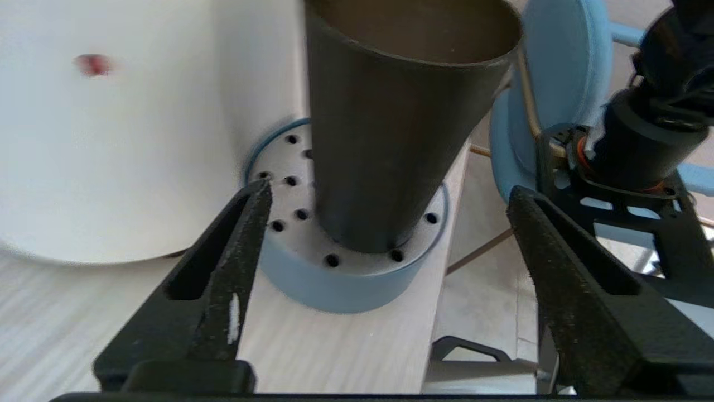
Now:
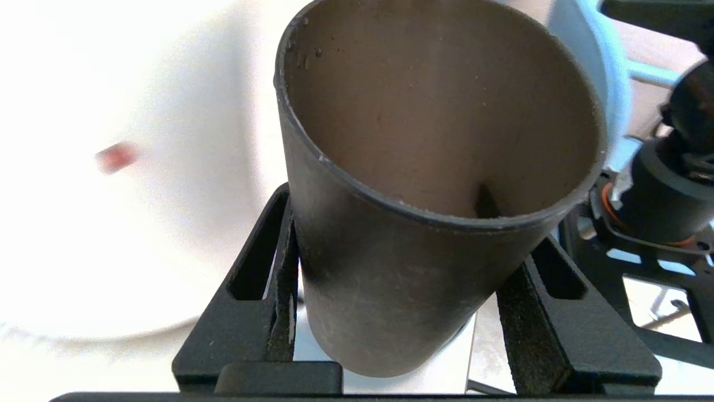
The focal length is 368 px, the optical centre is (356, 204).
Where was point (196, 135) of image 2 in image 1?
[168, 47]
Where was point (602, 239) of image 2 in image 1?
[576, 188]
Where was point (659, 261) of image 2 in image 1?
[628, 207]
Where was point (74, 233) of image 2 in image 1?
[59, 142]
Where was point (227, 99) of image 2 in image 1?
[195, 12]
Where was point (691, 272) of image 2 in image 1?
[658, 217]
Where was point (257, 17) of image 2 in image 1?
out of view
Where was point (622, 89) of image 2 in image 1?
[603, 46]
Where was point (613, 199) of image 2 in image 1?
[587, 148]
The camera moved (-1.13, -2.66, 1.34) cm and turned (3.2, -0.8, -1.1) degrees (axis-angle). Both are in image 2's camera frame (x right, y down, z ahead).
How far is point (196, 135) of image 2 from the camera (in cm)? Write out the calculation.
In image 1: (168, 47)
Lens distortion: small
Corrected for the turn = (168, 47) rotated by (-3.2, 0.8, 1.1) degrees = (181, 68)
Disparity in y = 68 - 135 = -67 px
Pixels from centre = 68 - 204 = -136 px
Depth = (focal length · move down - pixels from centre · move ahead) / disparity = (368 · (-2.66) - (-136) · 1.34) / (-67) = (-978.88 - (-182.24)) / (-67) = -796.64 / (-67) = 11.9 cm
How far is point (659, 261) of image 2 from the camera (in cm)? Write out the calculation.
In image 1: (628, 207)
Lens distortion: small
Corrected for the turn = (628, 207) rotated by (-3.2, 0.8, 1.1) degrees = (636, 233)
Disparity in y = 233 - 261 = -28 px
Pixels from centre = 233 - 204 = 29 px
Depth = (focal length · move down - pixels from centre · move ahead) / disparity = (368 · (-2.66) - 29 · 1.34) / (-28) = (-978.88 - 38.86) / (-28) = -1017.74 / (-28) = 36.3 cm
